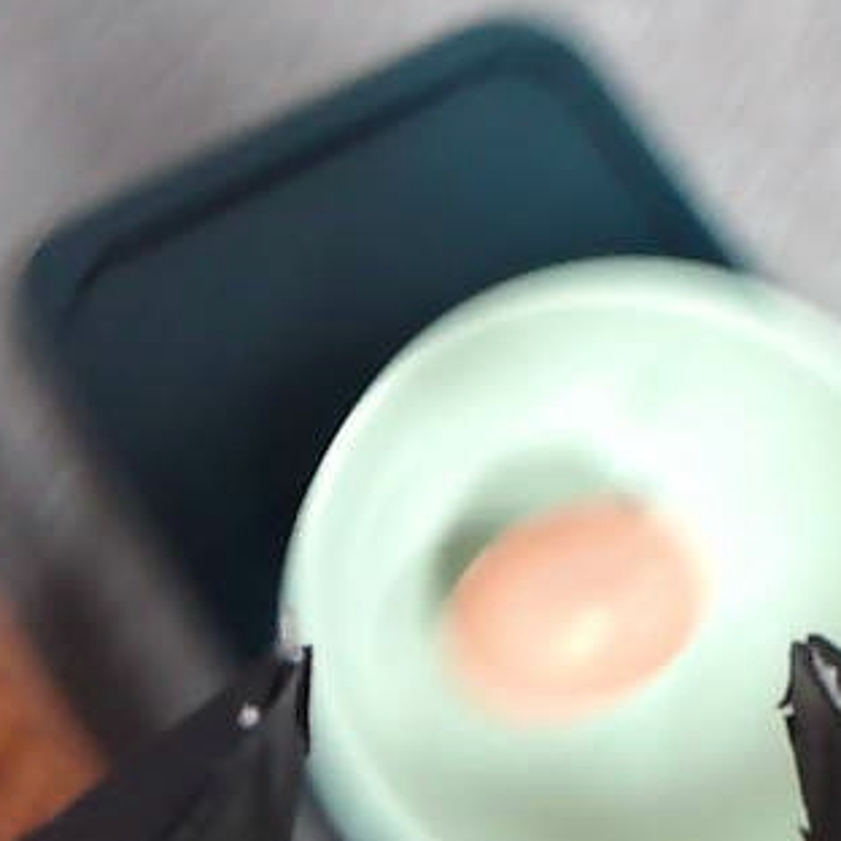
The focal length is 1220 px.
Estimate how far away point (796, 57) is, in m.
0.351
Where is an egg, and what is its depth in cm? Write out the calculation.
Pixel: (578, 602)
Edges: (456, 667), (689, 550)
Size in the image = sqrt((689 - 456)^2 + (667 - 550)^2) = 261 px
Physical size: about 6.3 cm
Depth = focal length * physical size / size in the image = 1220 * 6.3 / 261 = 29.4 cm
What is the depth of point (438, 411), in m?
0.264
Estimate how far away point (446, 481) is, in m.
0.277
